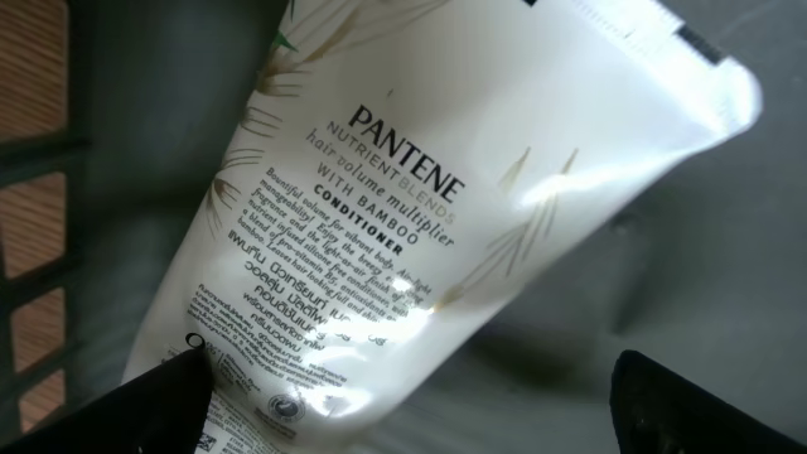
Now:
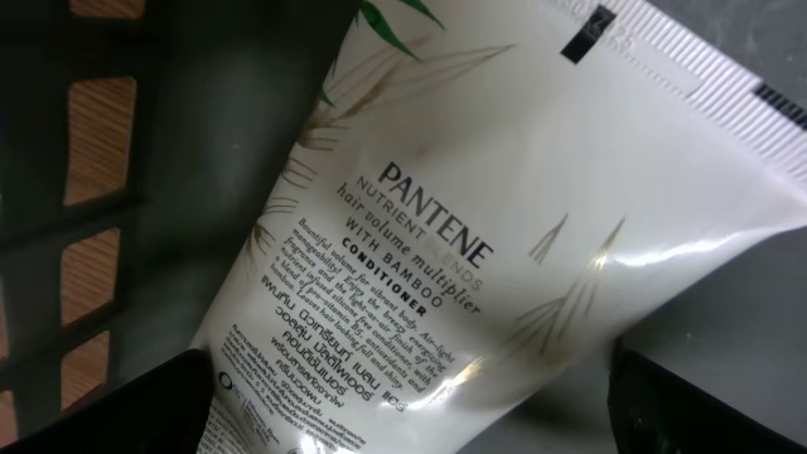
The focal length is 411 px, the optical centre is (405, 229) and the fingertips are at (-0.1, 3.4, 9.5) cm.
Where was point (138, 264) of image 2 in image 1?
[89, 215]
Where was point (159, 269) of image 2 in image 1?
[113, 222]
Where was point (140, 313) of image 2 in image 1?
[96, 269]
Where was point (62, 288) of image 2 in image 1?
[4, 238]
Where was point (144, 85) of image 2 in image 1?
[76, 10]
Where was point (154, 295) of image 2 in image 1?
[110, 251]
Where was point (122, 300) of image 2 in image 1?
[76, 255]
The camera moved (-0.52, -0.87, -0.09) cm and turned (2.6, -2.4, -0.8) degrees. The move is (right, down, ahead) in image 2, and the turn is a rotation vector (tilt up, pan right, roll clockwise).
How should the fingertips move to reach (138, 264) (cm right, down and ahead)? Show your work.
Match in image 1: (89, 215)
Lens distortion: small
With the camera's turn undone = (89, 215) rotated by (-2.6, 2.4, 0.8) degrees = (116, 230)
Parallax in y = 230 - 264 = -34 px
Pixels from centre = 230 - 229 = 1 px
Depth = (focal length * move down - pixels from centre * move ahead) / parallax = (411 * (-0.87) - 1 * (-0.09)) / (-34) = (-357.57 - (-0.09)) / (-34) = -357.48 / (-34) = 10.5 cm
Right of the camera = (x - centre x) * depth / focal length = (138 - 405) * 10.5 / 411 = -6.8 cm
Down from the camera = (y - centre y) * depth / focal length = (264 - 229) * 10.5 / 411 = 0.9 cm
From the fingertips = (right, down, depth) - fingertips = (-6.8, 0.9, 10.5) - (-0.1, 3.4, 9.5) = (-6.7, -2.5, 1.0) cm
Would closing now pinch that exact spot? no
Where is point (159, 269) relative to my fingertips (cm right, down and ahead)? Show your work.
Match in image 1: (113, 222)
Lens distortion: small
With the camera's turn undone = (113, 222) rotated by (-2.6, 2.4, 0.8) degrees = (138, 237)
Parallax in y = 237 - 269 = -32 px
Pixels from centre = 237 - 229 = 8 px
Depth = (focal length * move down - pixels from centre * move ahead) / parallax = (411 * (-0.87) - 8 * (-0.09)) / (-32) = (-357.57 - (-0.72)) / (-32) = -356.85 / (-32) = 11.2 cm
Right of the camera = (x - centre x) * depth / focal length = (159 - 405) * 11.2 / 411 = -6.7 cm
Down from the camera = (y - centre y) * depth / focal length = (269 - 229) * 11.2 / 411 = 1.1 cm
From the fingertips = (right, down, depth) - fingertips = (-6.7, 1.1, 11.2) - (-0.1, 3.4, 9.5) = (-6.6, -2.3, 1.7) cm
Would closing now pinch that exact spot? no
